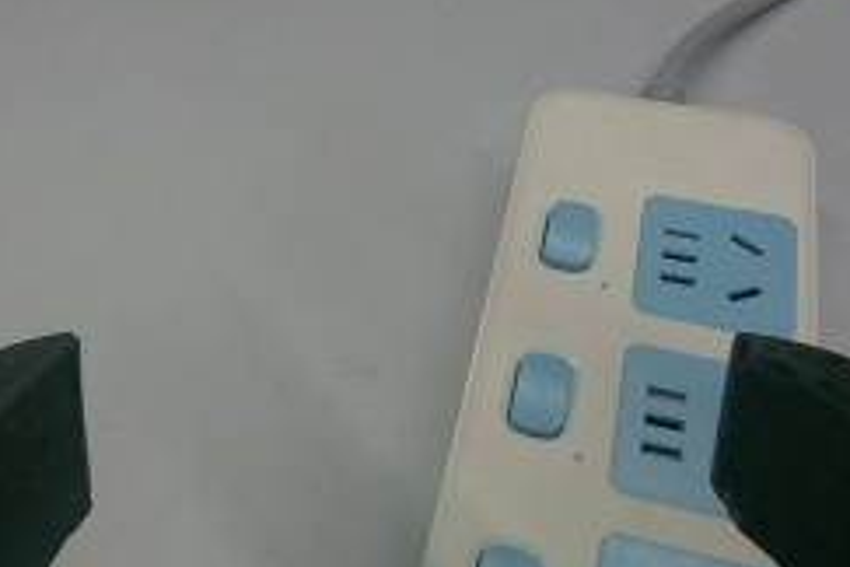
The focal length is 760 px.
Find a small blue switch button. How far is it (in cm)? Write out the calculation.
Pixel: (540, 390)
Edge pixels: (512, 395), (568, 395)
Apparent size = 568 - 512 = 56 px
Physical size ≈ 1.1 cm
Depth = focal length · physical size / apparent size = 760 · 1.1 / 56 = 14.9 cm
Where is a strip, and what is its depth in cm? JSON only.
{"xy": [624, 432], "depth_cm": 15.2}
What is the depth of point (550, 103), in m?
0.200
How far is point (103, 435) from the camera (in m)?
0.195
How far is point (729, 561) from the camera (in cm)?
13.8
